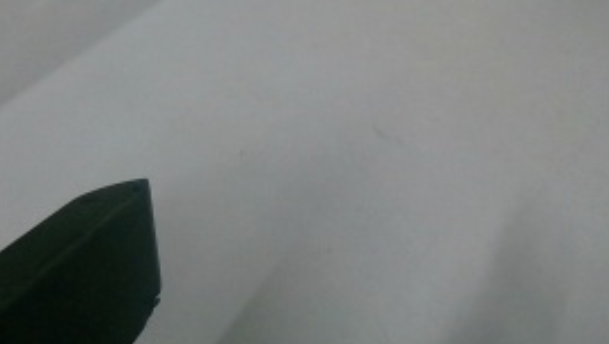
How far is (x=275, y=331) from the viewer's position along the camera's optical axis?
120 mm

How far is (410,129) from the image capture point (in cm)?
15.5

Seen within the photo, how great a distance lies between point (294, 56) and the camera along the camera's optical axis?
0.563ft

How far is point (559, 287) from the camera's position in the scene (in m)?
0.12

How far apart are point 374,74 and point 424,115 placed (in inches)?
0.92

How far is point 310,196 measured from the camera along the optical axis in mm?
141

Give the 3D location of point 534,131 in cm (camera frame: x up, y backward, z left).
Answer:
(1.3, -15.5, -7.5)

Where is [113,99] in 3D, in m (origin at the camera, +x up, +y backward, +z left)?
(0.022, -0.159, 0.058)

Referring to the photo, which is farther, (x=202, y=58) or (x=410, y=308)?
(x=202, y=58)

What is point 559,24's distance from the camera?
186 mm

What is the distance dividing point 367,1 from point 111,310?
0.15m

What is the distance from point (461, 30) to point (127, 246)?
0.15 metres

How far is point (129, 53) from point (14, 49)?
0.04 m

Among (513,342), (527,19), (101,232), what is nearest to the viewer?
(101,232)

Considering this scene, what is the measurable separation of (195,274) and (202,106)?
0.181 ft

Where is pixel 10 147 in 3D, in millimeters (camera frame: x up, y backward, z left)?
(7, -148, 83)

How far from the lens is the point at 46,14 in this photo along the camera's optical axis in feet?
0.59

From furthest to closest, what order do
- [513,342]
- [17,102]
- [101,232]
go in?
[17,102] → [513,342] → [101,232]

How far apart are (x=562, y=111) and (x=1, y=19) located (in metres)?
0.19

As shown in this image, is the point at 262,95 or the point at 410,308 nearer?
the point at 410,308

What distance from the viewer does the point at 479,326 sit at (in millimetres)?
120

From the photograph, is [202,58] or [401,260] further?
[202,58]

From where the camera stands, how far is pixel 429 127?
15.5 cm
